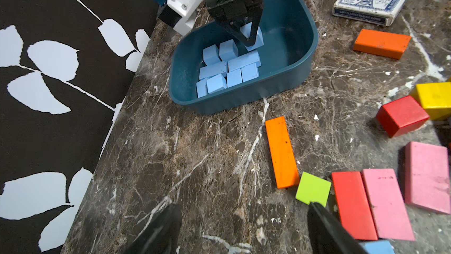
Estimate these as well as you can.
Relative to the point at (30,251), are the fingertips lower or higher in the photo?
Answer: higher
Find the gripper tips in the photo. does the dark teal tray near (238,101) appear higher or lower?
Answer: higher
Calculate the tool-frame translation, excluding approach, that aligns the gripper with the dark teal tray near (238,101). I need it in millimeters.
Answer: left: 4 mm, down: 30 mm
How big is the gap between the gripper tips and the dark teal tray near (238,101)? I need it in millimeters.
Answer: 200 mm
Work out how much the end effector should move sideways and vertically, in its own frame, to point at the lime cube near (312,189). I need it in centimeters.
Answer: right: 7.8 cm, down: 7.2 cm
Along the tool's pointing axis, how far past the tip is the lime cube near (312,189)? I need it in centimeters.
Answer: 7.3 cm
